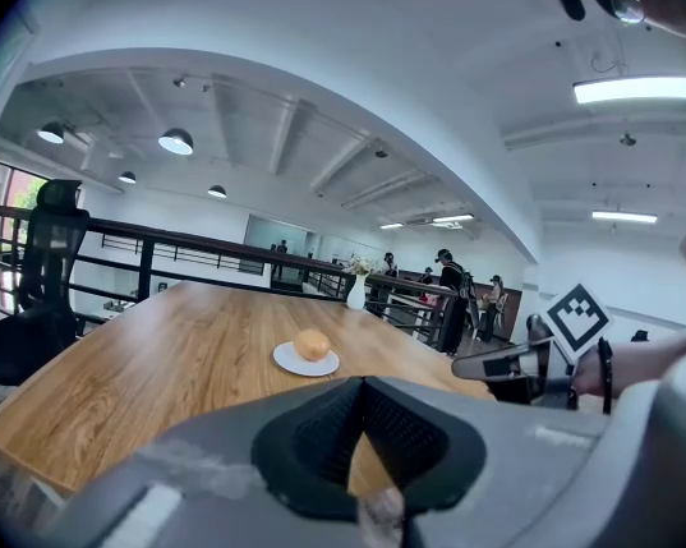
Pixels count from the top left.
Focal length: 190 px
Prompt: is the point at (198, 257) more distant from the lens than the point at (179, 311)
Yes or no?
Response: Yes.

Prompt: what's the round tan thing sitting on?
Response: A white plate

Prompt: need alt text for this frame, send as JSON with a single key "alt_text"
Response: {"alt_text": "Wide-angle gripper view of a wooden table in a bright white room, with a railing and several people in the background"}

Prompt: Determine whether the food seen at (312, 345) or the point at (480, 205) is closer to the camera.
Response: The food seen at (312, 345).

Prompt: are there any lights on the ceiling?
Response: Yes, there are several lights on the ceiling.

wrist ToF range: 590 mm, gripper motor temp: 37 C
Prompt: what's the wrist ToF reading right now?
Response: The wrist ToF reads 590 mm.

